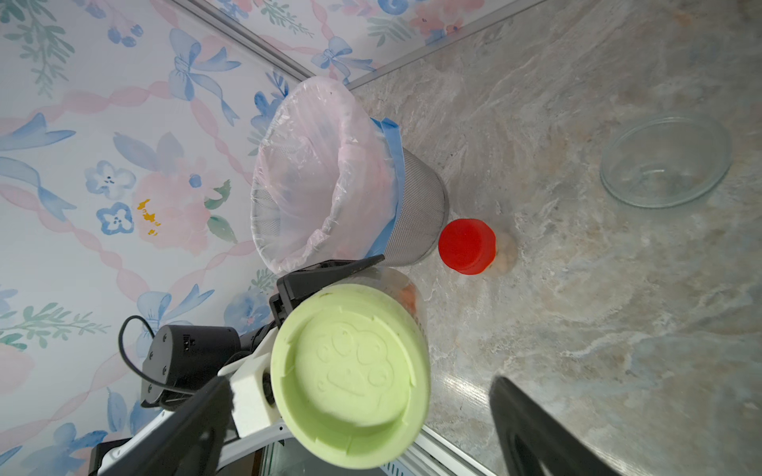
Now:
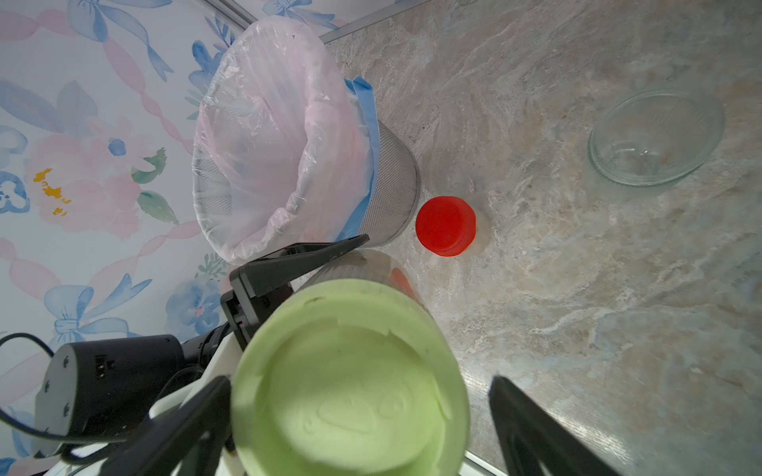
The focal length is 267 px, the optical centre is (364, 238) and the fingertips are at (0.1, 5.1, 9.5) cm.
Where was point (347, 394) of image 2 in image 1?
[347, 365]
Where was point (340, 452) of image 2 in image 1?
[342, 407]
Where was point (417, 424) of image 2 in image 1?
[396, 392]
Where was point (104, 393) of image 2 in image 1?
[187, 362]
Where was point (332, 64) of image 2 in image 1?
[362, 111]
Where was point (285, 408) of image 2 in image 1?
[306, 370]
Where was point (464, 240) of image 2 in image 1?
[483, 259]
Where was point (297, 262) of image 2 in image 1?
[326, 274]
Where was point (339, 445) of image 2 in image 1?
[341, 402]
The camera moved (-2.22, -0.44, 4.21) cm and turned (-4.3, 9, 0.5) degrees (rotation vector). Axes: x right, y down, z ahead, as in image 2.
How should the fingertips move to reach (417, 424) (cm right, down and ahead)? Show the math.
Match in image 1: (396, 392)
Lens distortion: small
Without the rotation = (396, 392) rotated by (4.3, -9, -0.5) degrees = (355, 365)
Disparity in x = 355 - 417 = -62 px
Pixels from centre = 355 - 364 = -9 px
Depth = (focal length · move right - pixels from centre · move ahead) / disparity = (267 · (-2.22) - (-9) · 4.21) / (-62) = (-592.74 - (-37.89)) / (-62) = -554.85 / (-62) = 8.9 cm
Right of the camera ≈ 1.8 cm
Down from the camera ≈ 5.8 cm
Offset = (right, down, depth) - fingertips = (1.8, 5.8, 8.9) - (0.1, 5.1, 9.5) = (1.7, 0.7, -0.6) cm
Between the fingers? yes
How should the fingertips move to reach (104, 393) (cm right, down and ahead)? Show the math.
Match in image 1: (187, 362)
Lens distortion: small
Without the rotation = (187, 362) rotated by (4.3, -9, -0.5) degrees = (128, 354)
Disparity in y = 354 - 393 = -39 px
Pixels from centre = 354 - 238 = 116 px
Depth = (focal length · move down - pixels from centre · move ahead) / disparity = (267 · (-0.44) - 116 · 4.21) / (-39) = (-117.48 - 488.36) / (-39) = -605.84 / (-39) = 15.5 cm
Right of the camera ≈ -15.1 cm
Down from the camera ≈ 8.4 cm
Offset = (right, down, depth) - fingertips = (-15.1, 8.4, 15.5) - (0.1, 5.1, 9.5) = (-15.2, 3.3, 6.0) cm
Between the fingers? no
